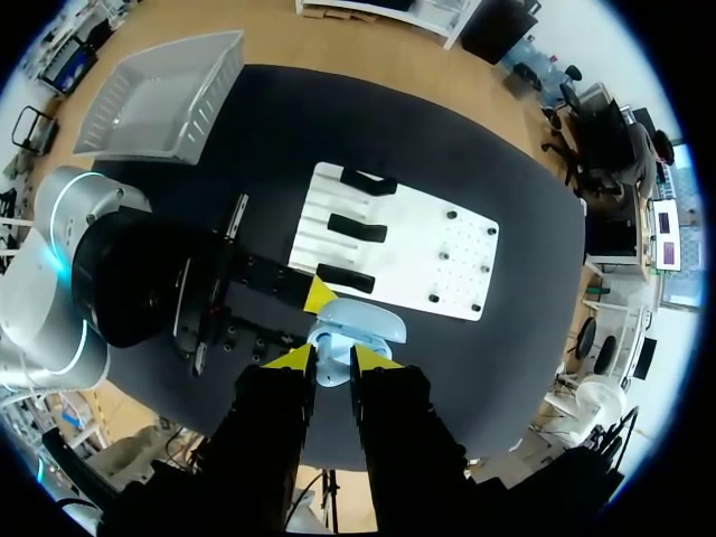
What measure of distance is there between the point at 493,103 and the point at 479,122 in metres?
0.297

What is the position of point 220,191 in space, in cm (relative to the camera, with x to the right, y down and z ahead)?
(-16.8, -9.6, 28.7)

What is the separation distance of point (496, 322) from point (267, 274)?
1.222 feet

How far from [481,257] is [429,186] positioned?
13.6 cm

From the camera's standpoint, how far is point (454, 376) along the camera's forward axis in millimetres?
325

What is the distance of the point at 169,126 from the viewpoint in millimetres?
275

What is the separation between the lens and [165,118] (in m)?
0.273

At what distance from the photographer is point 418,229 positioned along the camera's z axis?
308 millimetres

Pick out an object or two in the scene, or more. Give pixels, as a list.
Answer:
- small pale-blue earbud (333, 364)

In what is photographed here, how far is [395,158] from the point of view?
309 mm

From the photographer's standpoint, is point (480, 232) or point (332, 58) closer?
point (480, 232)

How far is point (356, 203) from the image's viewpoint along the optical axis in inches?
11.77

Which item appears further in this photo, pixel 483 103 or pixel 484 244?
pixel 483 103

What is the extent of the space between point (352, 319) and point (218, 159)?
30.5 centimetres

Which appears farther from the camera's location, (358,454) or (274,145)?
(358,454)

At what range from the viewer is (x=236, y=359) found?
11.56 inches

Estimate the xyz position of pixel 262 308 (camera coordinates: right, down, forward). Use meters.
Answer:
(-0.106, 0.062, 0.296)

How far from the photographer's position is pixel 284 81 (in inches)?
11.45
